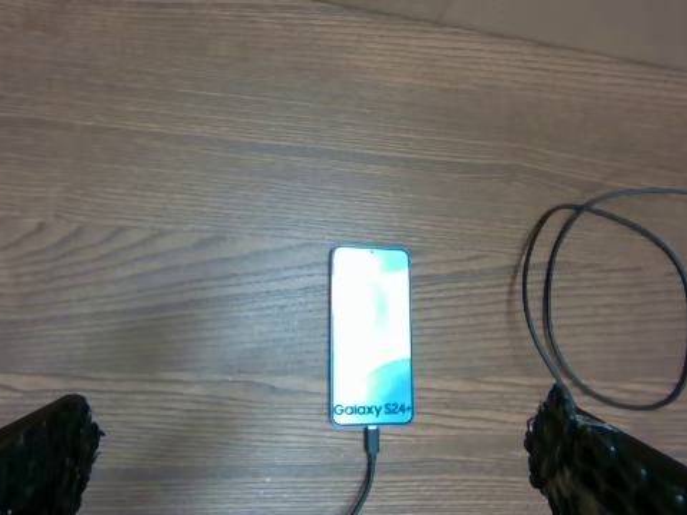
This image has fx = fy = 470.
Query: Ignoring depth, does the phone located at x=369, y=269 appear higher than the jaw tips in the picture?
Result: Yes
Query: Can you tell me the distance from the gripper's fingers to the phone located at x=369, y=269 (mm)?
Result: About 334 mm
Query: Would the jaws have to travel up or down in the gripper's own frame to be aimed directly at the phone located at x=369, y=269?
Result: Down
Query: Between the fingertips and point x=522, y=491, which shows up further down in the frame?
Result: Point x=522, y=491
